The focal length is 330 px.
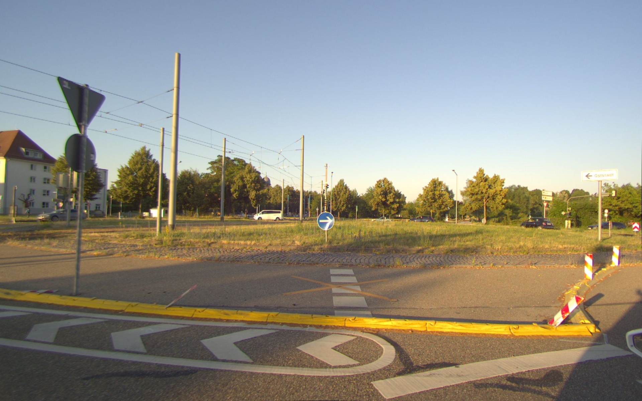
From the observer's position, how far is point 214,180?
74524 mm

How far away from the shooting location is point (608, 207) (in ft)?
196

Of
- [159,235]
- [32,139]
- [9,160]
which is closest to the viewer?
[159,235]

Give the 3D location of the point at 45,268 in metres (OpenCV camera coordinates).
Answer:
(-5.80, 1.31, 6.88)

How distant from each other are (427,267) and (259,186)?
64180mm

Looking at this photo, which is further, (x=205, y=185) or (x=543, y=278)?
(x=205, y=185)

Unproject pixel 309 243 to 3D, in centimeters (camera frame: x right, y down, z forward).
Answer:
(-44, 127, 1072)

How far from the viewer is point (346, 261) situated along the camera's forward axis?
8150 mm

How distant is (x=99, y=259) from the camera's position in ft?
26.8

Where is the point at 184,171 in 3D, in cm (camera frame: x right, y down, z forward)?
(-3016, -656, 7131)

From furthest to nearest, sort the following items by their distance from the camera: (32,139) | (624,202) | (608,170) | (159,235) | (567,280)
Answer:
(32,139), (624,202), (608,170), (159,235), (567,280)

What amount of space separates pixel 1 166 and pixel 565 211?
360ft

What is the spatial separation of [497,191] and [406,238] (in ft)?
183

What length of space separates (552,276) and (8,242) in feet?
52.5

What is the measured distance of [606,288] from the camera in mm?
6152

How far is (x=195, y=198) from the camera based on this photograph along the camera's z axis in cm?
6387

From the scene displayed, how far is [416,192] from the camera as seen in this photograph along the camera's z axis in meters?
69.5

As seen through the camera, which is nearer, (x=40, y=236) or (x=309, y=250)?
(x=309, y=250)

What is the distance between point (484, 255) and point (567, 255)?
269 cm

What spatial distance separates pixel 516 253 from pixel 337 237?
221 inches

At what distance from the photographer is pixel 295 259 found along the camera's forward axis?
27.1ft

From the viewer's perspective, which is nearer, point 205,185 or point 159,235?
point 159,235

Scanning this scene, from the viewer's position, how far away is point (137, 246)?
982cm
